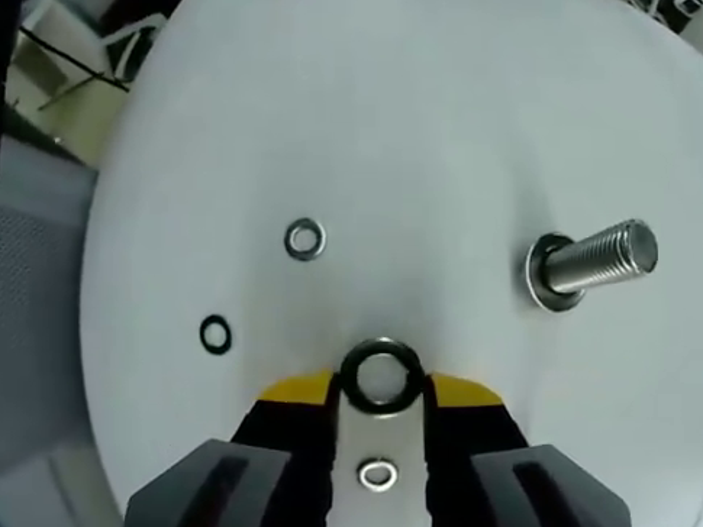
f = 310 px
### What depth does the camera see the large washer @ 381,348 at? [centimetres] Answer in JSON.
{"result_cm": 12.2}

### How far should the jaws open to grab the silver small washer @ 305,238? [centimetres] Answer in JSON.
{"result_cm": 1.9}

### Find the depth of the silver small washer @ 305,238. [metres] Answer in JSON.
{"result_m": 0.136}

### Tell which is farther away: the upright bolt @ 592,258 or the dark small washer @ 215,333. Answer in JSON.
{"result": "dark small washer"}

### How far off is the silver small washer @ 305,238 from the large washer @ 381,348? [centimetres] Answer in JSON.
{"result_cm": 5.9}

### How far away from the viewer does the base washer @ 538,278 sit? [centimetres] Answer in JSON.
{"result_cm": 11.5}

